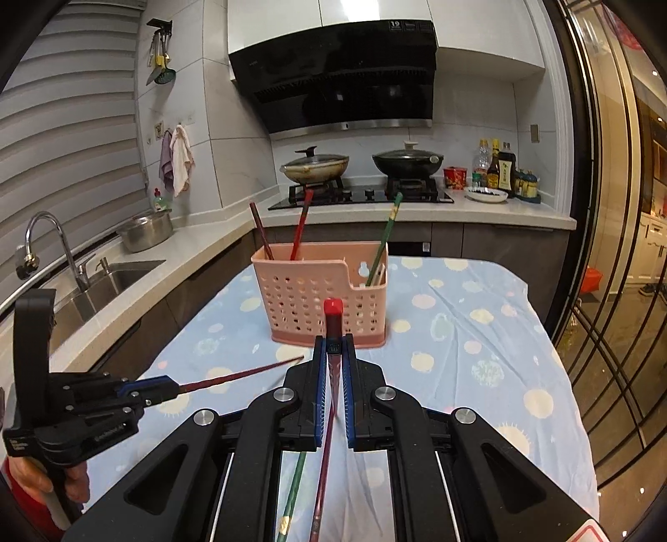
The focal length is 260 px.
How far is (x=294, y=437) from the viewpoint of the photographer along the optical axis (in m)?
0.065

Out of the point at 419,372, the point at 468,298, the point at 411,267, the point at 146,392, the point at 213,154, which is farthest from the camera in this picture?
the point at 213,154

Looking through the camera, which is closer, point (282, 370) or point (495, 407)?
point (495, 407)

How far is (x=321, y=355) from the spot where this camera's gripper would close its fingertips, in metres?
0.027

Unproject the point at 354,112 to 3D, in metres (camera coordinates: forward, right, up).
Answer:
(1.127, 0.099, 0.861)

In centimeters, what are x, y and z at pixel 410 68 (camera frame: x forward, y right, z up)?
(77.4, 31.3, 88.6)

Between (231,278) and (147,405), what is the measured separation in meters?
0.754

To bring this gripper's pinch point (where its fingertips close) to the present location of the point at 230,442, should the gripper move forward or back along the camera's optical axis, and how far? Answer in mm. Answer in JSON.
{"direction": "back", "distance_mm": 66}

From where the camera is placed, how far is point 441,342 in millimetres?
371

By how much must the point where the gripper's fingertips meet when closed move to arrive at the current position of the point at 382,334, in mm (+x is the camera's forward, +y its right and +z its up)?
(251, 70, -45)

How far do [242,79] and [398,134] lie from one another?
86.1 centimetres

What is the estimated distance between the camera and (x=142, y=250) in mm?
835

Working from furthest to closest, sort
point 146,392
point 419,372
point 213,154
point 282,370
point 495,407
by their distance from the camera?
point 213,154 → point 282,370 → point 419,372 → point 495,407 → point 146,392

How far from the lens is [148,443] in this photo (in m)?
0.227

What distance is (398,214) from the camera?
0.859 meters

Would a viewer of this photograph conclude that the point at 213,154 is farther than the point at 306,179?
No

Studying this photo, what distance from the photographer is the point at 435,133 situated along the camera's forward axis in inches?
45.83

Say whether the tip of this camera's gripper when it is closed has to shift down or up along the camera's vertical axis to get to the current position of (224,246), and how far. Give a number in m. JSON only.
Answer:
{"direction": "up", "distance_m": 0.149}

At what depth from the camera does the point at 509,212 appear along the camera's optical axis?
772 mm

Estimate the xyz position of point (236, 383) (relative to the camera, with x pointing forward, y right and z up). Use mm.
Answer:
(335, -144, -150)

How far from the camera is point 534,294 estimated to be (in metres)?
0.890

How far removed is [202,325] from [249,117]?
45.18 inches

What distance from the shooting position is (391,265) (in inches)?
23.57

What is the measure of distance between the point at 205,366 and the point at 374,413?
1.233 feet

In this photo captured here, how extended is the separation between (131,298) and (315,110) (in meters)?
1.200

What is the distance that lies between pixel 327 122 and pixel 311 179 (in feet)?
1.370

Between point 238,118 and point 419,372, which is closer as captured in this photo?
point 419,372
